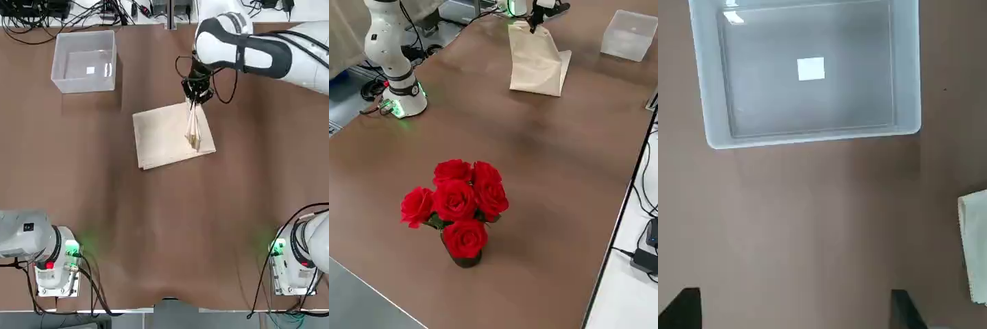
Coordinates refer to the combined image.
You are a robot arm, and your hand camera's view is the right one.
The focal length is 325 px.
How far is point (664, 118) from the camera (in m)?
0.58
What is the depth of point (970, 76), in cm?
56.7
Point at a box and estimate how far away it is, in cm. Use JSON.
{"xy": [805, 69], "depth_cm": 56.5}
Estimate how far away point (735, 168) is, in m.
0.59
